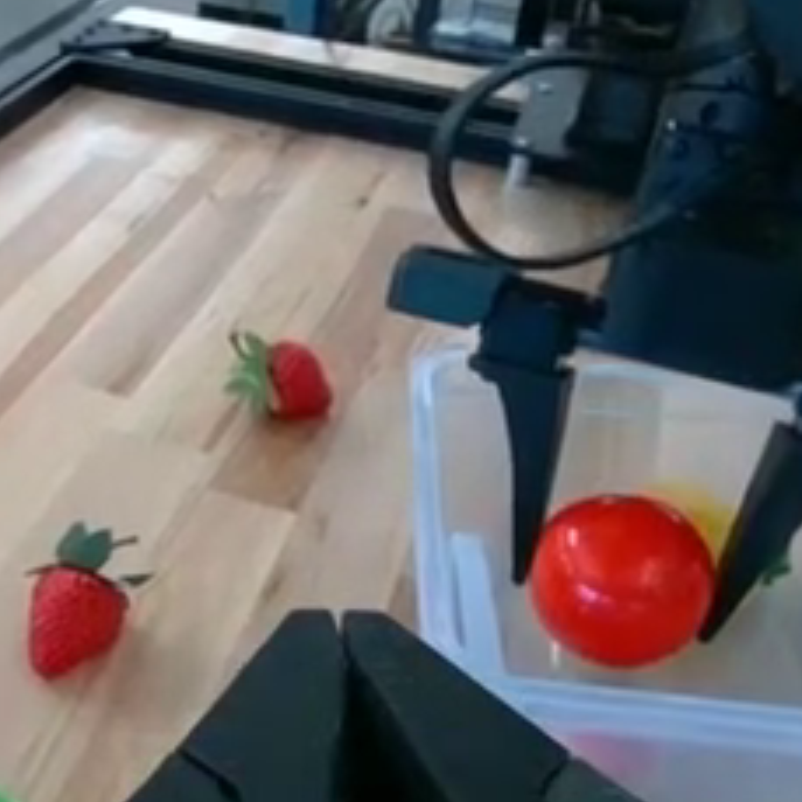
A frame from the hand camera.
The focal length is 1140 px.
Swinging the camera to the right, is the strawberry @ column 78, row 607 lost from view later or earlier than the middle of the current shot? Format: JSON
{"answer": "earlier"}
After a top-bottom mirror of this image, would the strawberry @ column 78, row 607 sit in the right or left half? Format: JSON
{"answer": "left"}
